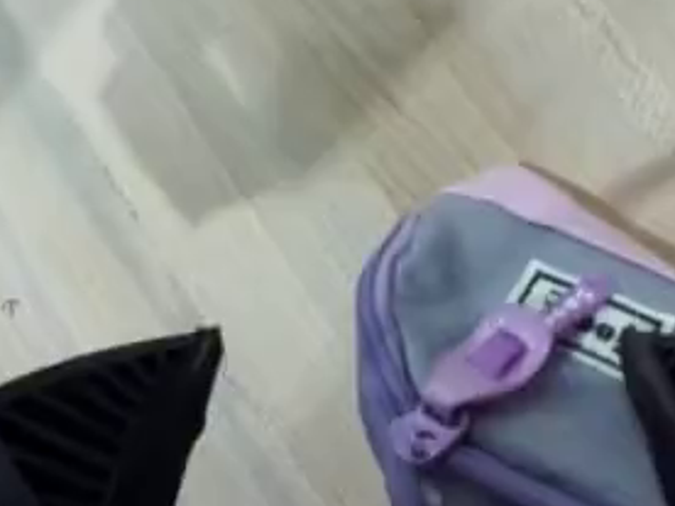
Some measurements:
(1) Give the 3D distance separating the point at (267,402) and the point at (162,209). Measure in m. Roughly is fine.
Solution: Roughly 0.08 m
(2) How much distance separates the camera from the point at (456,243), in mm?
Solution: Roughly 223 mm
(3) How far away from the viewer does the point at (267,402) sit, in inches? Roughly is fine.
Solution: Roughly 13 in
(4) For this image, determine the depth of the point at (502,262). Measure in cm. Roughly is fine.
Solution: Roughly 22 cm
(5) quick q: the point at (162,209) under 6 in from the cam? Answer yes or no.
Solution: No
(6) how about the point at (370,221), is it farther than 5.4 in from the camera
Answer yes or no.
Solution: Yes
